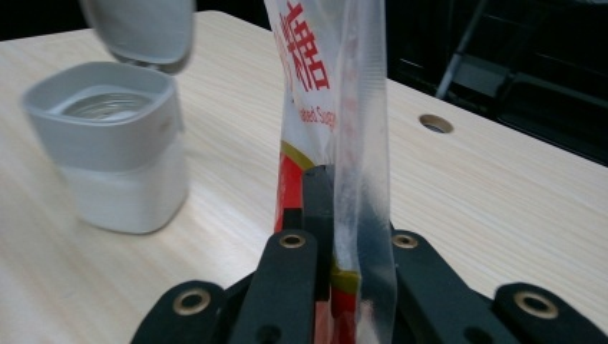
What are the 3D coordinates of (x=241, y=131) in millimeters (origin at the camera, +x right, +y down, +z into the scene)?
(-71, -47, 361)

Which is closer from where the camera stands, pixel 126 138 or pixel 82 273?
pixel 126 138

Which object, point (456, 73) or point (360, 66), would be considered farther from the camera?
point (456, 73)

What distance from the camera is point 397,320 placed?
6.5 centimetres

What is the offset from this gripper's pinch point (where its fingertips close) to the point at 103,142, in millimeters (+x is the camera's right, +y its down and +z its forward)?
(-123, -23, 65)

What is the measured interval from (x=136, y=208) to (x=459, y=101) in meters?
1.87

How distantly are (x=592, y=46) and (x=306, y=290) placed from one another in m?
1.11

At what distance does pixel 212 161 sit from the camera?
31.4 cm

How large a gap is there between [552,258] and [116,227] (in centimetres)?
37.1

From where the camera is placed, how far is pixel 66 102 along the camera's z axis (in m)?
0.21

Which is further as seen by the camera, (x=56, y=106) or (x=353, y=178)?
(x=56, y=106)

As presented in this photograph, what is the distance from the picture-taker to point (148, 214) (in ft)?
0.74

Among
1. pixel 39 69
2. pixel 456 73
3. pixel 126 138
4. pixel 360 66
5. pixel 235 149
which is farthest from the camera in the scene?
pixel 456 73

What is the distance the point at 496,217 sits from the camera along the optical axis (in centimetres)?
31.2

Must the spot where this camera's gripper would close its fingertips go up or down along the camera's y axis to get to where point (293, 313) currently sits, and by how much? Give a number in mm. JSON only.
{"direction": "down", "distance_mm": 17}

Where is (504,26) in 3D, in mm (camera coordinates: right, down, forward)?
(872, -632, 1345)

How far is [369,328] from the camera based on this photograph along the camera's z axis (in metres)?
0.07

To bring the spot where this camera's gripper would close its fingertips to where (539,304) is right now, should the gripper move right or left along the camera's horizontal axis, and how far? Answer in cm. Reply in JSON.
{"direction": "right", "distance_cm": 3.4}

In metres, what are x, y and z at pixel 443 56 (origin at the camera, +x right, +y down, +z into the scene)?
(0.775, -0.635, 1.713)

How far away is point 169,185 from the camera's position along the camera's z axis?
23.4cm

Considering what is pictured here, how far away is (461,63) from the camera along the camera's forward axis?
1.50m

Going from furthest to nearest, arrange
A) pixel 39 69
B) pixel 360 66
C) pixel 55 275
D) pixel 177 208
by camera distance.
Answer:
1. pixel 39 69
2. pixel 177 208
3. pixel 55 275
4. pixel 360 66

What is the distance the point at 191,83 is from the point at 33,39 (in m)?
0.26

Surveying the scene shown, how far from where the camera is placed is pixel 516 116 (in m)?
0.99

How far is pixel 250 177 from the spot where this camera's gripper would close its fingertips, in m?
0.20

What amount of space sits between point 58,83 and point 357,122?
0.22 metres

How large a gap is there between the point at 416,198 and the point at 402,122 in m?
0.15
